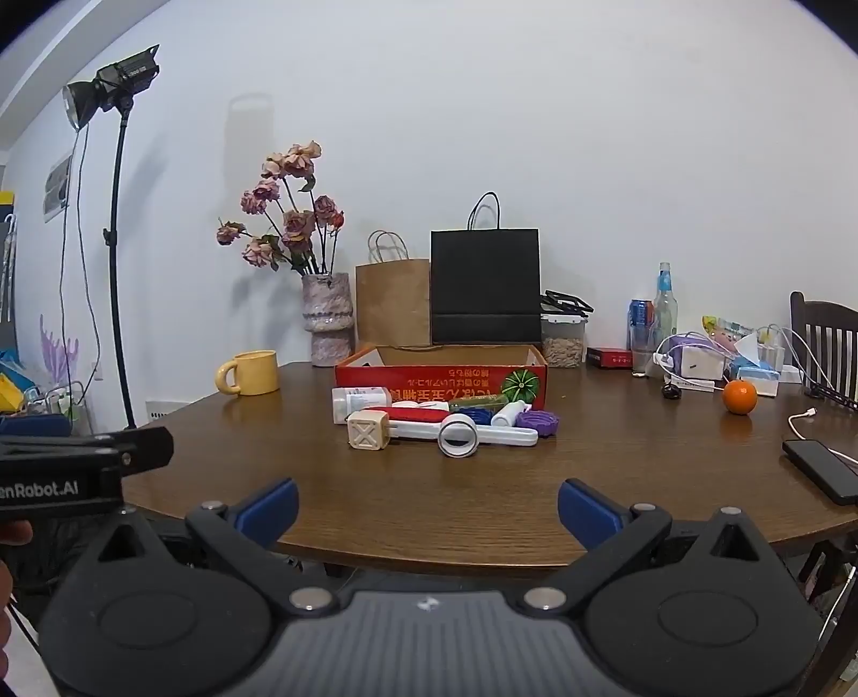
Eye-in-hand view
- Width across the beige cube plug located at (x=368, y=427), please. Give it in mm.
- approx. 50 mm
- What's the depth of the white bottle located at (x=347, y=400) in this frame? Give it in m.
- approx. 0.546 m
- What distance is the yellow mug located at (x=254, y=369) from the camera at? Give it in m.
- approx. 0.736 m
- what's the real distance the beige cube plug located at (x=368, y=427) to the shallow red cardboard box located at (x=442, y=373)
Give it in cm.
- approx. 17.5 cm
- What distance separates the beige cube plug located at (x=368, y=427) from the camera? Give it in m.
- approx. 0.465 m
